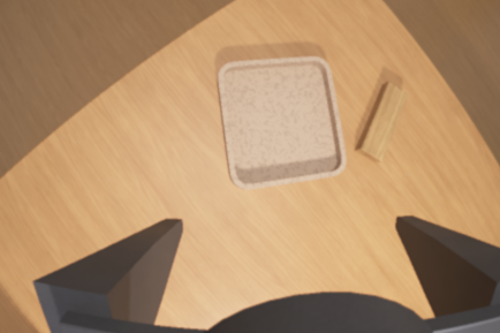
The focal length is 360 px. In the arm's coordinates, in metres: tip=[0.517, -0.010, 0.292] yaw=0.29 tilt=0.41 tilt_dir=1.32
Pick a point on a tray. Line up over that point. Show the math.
Tray: pixel (280, 121)
Spot straight below the gripper: (227, 201)
Gap right in the image ~ 0.063 m
Gap up in the image ~ 0.095 m
Image right, in the arm's axes = (cos(yaw), sin(yaw)) = (cos(0.29), sin(0.29)) = (0.958, 0.286)
Image up, in the arm's axes = (-sin(yaw), cos(yaw)) = (-0.286, 0.958)
Move = gap right * image right + gap up * image up = 0.063 * (0.958, 0.286) + 0.095 * (-0.286, 0.958) = (0.033, 0.109) m
Goal = tip + move = (0.517, -0.010) + (0.033, 0.109) = (0.550, 0.099) m
Length of the move = sqrt(0.033**2 + 0.109**2) = 0.114 m
Lined up before moving (within 0.02 m)? 0.114 >= 0.02, so no
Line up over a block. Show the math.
Block: pixel (381, 122)
Spot straight below the gripper: (227, 201)
Gap right in the image ~ 0.191 m
Gap up in the image ~ 0.094 m
Image right, in the arm's axes = (cos(yaw), sin(yaw)) = (cos(0.29), sin(0.29)) = (0.958, 0.286)
Image up, in the arm's axes = (-sin(yaw), cos(yaw)) = (-0.286, 0.958)
Move = gap right * image right + gap up * image up = 0.191 * (0.958, 0.286) + 0.094 * (-0.286, 0.958) = (0.156, 0.145) m
Goal = tip + move = (0.517, -0.010) + (0.156, 0.145) = (0.673, 0.135) m
Length of the move = sqrt(0.156**2 + 0.145**2) = 0.213 m
Lined up before moving (within 0.02 m)? 0.213 >= 0.02, so no
